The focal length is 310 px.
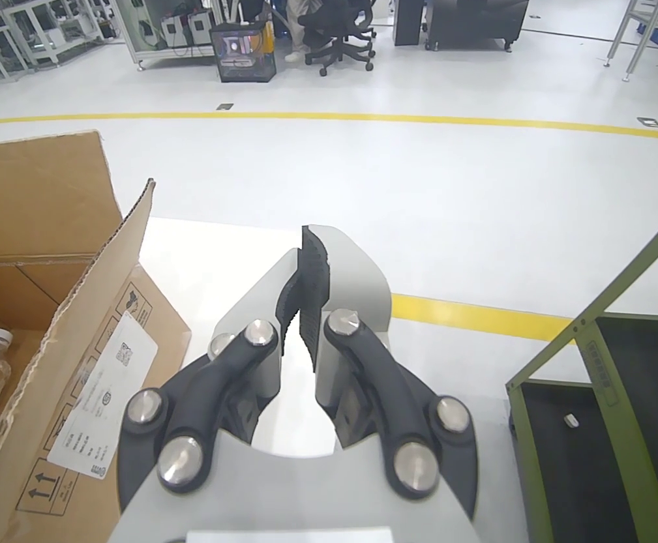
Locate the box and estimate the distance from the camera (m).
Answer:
[30, 230], 0.283 m

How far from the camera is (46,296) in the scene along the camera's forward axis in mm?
354

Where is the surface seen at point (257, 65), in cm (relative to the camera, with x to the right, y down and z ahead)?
(-64.5, -184.2, 257.9)

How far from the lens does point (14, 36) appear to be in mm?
3034

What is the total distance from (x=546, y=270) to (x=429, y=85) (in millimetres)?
1825

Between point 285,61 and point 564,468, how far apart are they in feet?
11.404

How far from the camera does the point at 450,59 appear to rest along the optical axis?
267.1cm

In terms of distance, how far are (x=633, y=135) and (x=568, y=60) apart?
1300 millimetres

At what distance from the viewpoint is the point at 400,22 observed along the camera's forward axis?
9.351ft

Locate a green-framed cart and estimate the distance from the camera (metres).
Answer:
(636, 334), 0.558 metres

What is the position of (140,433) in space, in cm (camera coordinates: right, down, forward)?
(-4.0, 3.4, 6.4)

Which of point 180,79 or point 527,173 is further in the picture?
point 180,79

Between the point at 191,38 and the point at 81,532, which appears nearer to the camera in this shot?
the point at 81,532

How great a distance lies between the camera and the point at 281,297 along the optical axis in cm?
10.5

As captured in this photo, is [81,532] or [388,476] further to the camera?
[81,532]

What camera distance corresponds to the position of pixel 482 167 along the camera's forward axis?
1.665 m

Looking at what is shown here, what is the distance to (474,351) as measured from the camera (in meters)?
1.044

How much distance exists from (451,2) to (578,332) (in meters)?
3.141

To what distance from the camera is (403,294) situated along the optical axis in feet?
3.921
